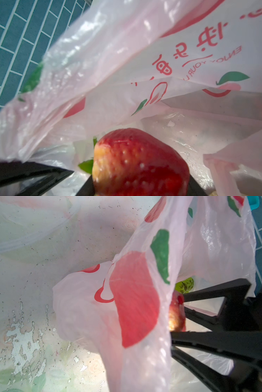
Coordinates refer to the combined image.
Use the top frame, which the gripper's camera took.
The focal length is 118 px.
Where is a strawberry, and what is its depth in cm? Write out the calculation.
Location: (140, 165)
Edges: (93, 167), (188, 167)
Size in the image = 188 - 93 = 95 px
Actual size ≈ 5.5 cm
Depth = focal length · actual size / size in the image = 118 · 5.5 / 95 = 6.8 cm
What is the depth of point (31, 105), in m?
0.053
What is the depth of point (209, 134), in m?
0.217
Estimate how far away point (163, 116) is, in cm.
26.8
